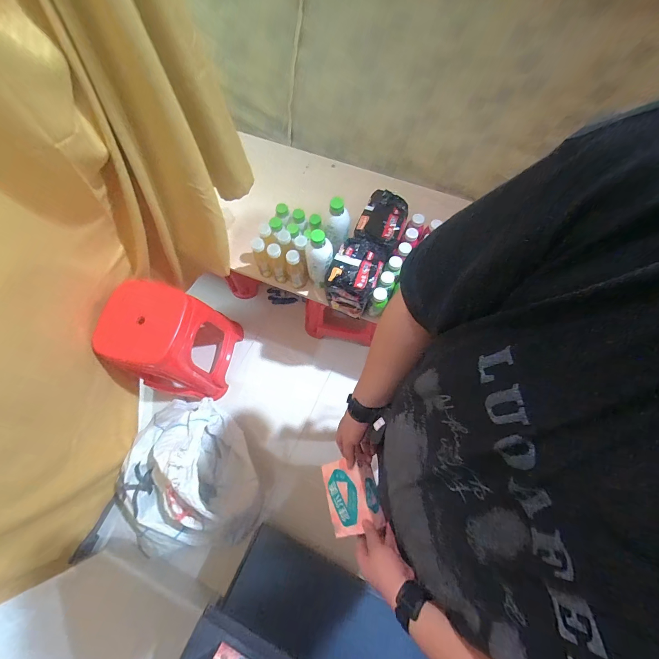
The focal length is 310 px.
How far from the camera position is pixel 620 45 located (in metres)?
0.82

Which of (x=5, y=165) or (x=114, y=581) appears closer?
(x=5, y=165)

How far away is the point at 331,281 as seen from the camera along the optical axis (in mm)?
907

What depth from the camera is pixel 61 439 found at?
0.93 meters

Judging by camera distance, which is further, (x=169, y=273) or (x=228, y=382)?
(x=228, y=382)

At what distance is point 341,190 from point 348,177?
60mm

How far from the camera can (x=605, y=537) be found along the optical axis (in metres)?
0.19

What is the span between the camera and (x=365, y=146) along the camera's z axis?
4.023ft

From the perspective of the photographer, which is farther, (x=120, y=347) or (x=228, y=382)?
(x=228, y=382)

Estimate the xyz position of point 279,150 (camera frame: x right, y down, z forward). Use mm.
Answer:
(-196, -698, 1209)

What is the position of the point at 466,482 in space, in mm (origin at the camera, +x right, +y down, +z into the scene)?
(129, 144, 293)

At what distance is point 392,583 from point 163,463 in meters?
0.82

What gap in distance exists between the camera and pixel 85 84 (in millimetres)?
624

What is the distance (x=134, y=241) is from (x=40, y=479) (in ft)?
2.45

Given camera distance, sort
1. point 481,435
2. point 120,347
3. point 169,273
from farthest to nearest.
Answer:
point 169,273 > point 120,347 > point 481,435

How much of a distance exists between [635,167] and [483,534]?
28.5 cm

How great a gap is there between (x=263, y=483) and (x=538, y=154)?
160.8 centimetres

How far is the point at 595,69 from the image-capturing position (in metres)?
0.85

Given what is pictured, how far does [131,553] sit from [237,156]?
4.796 feet

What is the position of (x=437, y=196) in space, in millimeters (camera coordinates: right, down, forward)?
(446, -548, 1278)

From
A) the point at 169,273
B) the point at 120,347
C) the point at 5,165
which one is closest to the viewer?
the point at 5,165

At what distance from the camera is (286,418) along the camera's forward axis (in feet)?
4.44

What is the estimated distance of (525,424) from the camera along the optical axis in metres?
0.23
